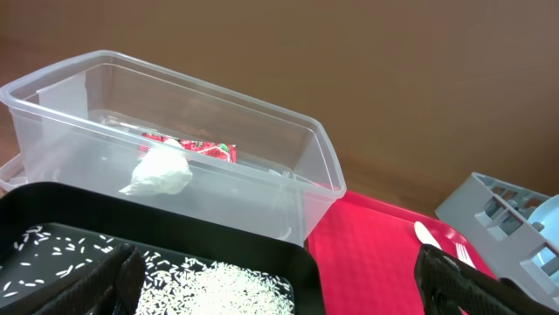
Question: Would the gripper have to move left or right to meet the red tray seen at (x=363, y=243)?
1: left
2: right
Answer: 2

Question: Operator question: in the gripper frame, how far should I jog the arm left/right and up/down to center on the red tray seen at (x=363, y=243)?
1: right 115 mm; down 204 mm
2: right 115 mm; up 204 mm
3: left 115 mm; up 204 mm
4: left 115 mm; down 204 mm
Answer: 1

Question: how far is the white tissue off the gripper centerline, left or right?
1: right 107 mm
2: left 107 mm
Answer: 2

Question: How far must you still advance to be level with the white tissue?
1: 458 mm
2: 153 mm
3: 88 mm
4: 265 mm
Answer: 2

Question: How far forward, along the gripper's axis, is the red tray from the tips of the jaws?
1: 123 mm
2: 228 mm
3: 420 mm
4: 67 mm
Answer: 2

